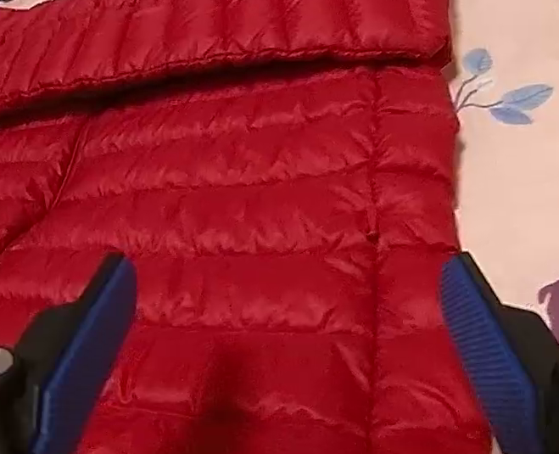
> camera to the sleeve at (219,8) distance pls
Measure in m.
0.274 meters
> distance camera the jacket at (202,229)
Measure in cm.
20.1 centimeters
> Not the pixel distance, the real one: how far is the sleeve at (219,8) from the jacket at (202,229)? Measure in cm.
14.3 centimeters
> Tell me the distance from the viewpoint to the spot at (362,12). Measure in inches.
9.6 inches
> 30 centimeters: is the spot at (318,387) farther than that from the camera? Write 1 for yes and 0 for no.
0
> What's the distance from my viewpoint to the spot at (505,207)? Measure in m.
0.198 meters
